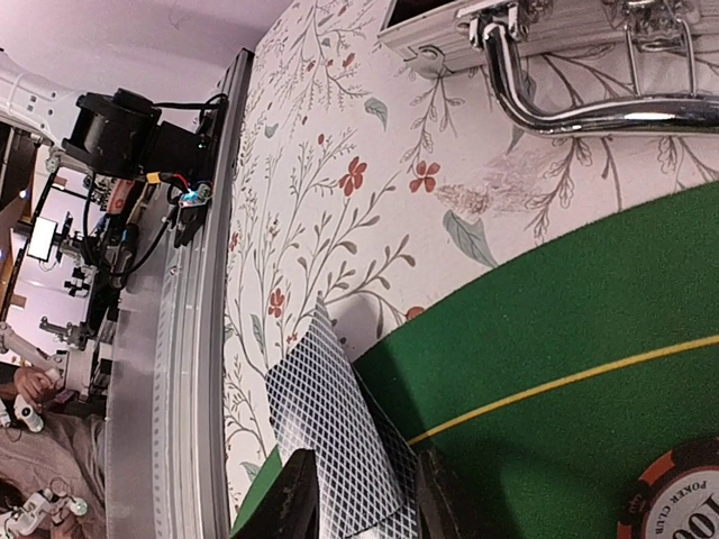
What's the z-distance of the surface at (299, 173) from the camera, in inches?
That's 8.7 inches.
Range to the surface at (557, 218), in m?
Depth: 0.099 metres.
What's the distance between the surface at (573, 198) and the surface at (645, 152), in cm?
Roughly 2.6 centimetres in a straight line.
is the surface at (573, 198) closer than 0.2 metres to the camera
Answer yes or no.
Yes.
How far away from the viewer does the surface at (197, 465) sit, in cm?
Estimated at 22.5 centimetres.
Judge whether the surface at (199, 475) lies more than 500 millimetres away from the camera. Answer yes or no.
No.
